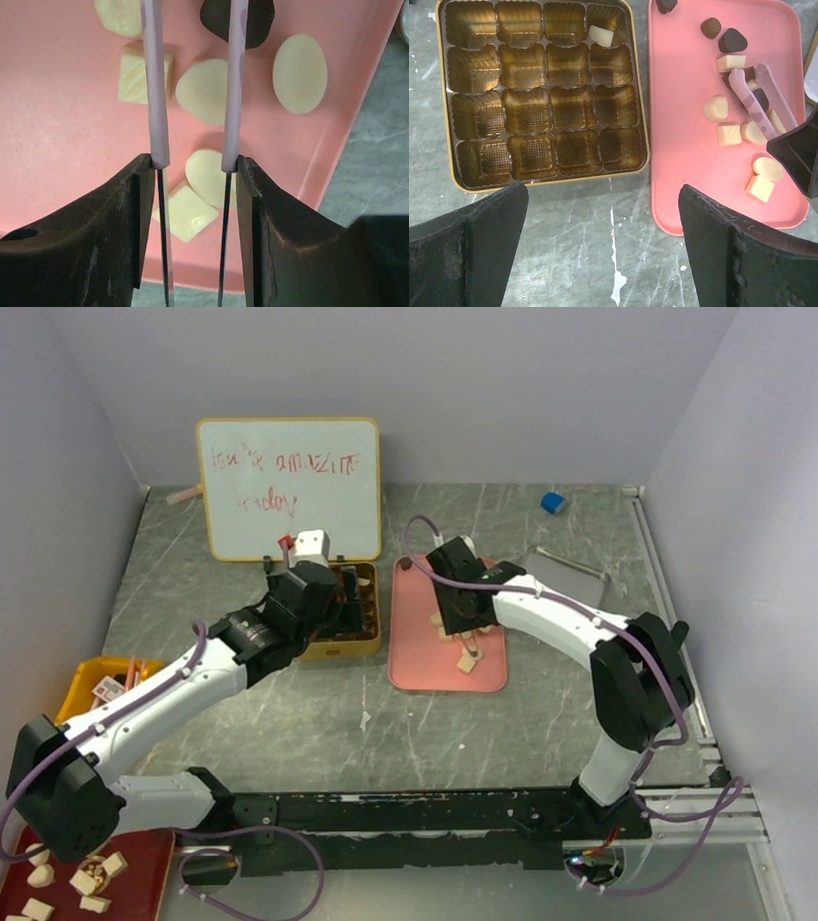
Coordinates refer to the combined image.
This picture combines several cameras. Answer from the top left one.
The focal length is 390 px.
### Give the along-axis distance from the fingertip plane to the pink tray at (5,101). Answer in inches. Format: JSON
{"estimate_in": 2.0}

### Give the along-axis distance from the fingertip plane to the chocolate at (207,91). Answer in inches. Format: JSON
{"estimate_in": 2.0}

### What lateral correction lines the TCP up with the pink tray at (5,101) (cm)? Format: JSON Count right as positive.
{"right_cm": -10.1}

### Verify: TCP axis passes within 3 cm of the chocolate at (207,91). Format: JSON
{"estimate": true}

